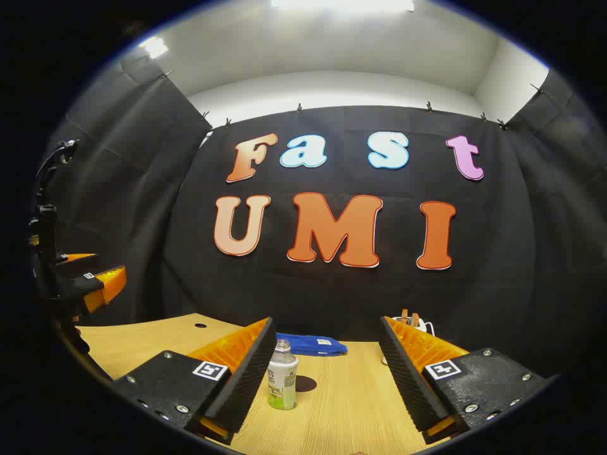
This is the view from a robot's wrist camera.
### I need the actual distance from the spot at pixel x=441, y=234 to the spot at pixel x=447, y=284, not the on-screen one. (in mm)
about 188 mm

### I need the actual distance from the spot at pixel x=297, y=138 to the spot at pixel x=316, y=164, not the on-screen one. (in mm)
about 224 mm

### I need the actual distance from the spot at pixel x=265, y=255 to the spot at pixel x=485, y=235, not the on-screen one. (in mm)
about 781 mm

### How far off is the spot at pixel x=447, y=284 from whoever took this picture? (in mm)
about 489 mm

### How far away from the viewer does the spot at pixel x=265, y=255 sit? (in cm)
about 67.1 cm

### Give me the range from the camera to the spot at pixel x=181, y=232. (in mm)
about 843 mm

